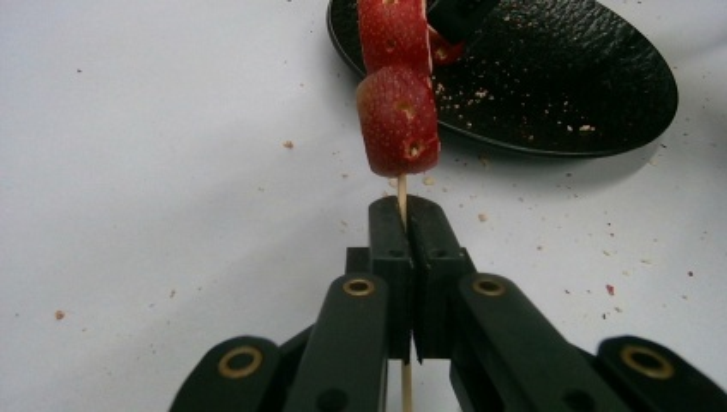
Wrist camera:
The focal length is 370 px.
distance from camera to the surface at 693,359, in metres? 0.138 metres
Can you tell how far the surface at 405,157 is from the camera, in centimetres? 9.0 centimetres
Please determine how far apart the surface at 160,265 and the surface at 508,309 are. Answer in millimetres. 124 millimetres
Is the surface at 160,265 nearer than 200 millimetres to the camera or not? yes
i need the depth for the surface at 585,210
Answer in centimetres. 17.7 centimetres
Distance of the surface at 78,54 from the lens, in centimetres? 20.3 centimetres
